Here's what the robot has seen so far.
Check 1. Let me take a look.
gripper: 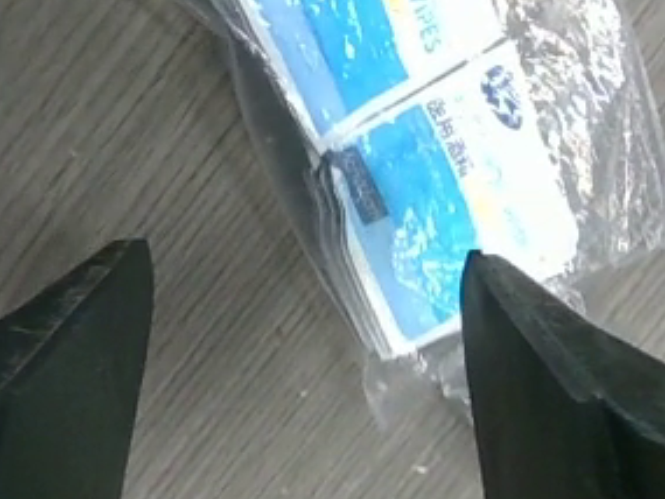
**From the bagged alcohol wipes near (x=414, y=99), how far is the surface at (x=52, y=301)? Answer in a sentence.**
My estimate is 8.8 cm.

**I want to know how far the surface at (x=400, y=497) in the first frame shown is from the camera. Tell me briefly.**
Close to 21.5 cm.

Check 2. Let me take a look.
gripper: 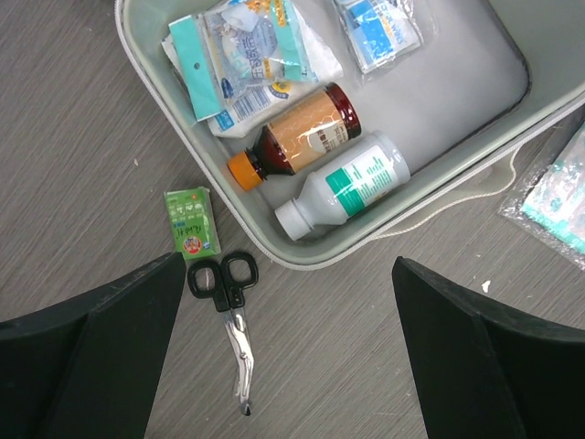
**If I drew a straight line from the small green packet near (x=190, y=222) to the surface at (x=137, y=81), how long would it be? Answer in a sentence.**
They're about 13.2 cm apart.

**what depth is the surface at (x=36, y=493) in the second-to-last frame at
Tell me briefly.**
Roughly 9.2 cm from the viewpoint.

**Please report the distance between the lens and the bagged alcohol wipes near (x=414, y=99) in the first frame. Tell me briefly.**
About 17.6 cm from the camera.

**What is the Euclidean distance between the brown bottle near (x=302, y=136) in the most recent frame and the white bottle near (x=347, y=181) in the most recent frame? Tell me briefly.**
4.5 cm or so.

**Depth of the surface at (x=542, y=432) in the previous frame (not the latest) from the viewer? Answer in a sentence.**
The depth is 10.1 cm.

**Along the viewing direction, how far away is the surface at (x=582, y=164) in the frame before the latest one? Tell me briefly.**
Around 19.5 cm.

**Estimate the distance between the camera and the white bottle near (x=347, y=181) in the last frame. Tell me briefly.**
Depth: 25.3 cm.

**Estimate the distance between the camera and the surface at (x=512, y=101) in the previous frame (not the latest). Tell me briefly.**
Around 18.4 cm.

